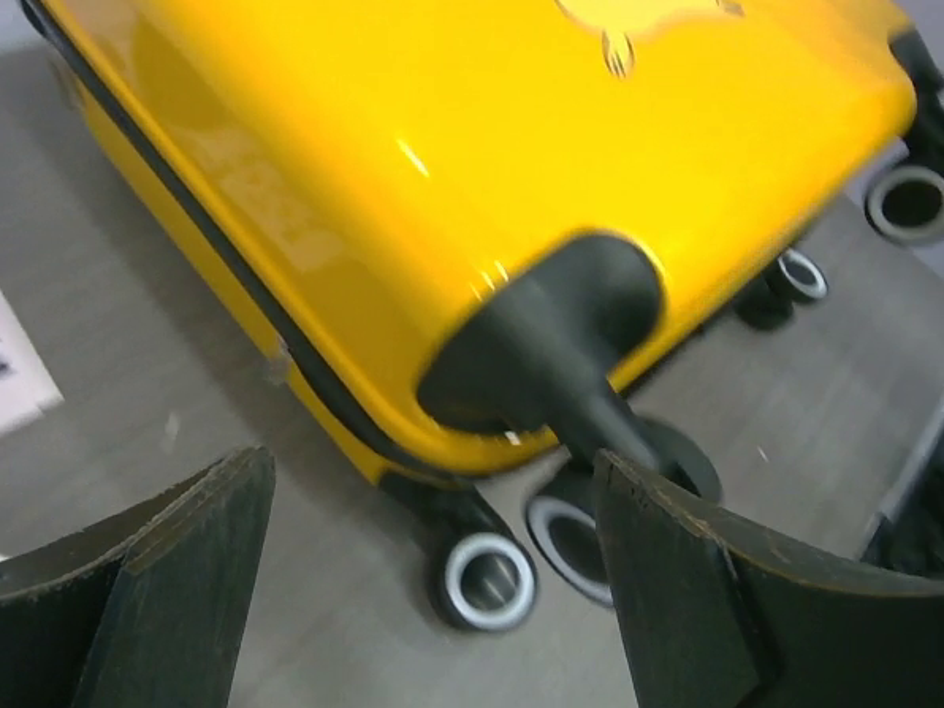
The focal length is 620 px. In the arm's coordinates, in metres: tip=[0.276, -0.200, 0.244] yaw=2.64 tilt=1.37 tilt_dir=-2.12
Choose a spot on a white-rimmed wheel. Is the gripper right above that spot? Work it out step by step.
White-rimmed wheel: at (488, 578)
Where the gripper would land: (338, 604)
Gap right in the picture ≈ 0.073 m
Gap up in the picture ≈ 0.009 m
Picture right, in the arm's axes = (cos(yaw), sin(yaw)) = (cos(2.64), sin(2.64)) = (-0.877, 0.481)
Picture up, in the arm's axes = (-sin(yaw), cos(yaw)) = (-0.481, -0.877)
Move = gap right × picture right + gap up × picture up = 0.073 × (-0.877, 0.481) + 0.009 × (-0.481, -0.877) = (-0.068, 0.027) m
Target = tip + move = (0.276, -0.200) + (-0.068, 0.027) = (0.208, -0.173) m
Distance to move = √((-0.068)² + 0.027²) = 0.073 m
Lined up (within 0.02 m)? 0.073 ≥ 0.02, so no
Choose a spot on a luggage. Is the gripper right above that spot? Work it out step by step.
Luggage: at (412, 159)
Where the gripper would land: (338, 604)
Gap right in the picture ≈ -0.005 m (as if seen from straight overhead; perspective puts the point's pixel right of the landing spot)
Gap up in the picture ≈ 0.113 m
Picture right, in the arm's axes = (cos(yaw), sin(yaw)) = (cos(2.64), sin(2.64)) = (-0.877, 0.481)
Picture up, in the arm's axes = (-sin(yaw), cos(yaw)) = (-0.481, -0.877)
Move = gap right × picture right + gap up × picture up = -0.005 × (-0.877, 0.481) + 0.113 × (-0.481, -0.877) = (-0.050, -0.102) m
Target = tip + move = (0.276, -0.200) + (-0.050, -0.102) = (0.226, -0.302) m
Distance to move = √((-0.050)² + (-0.102)²) = 0.114 m
Lined up (within 0.02 m)? 0.114 ≥ 0.02, so no
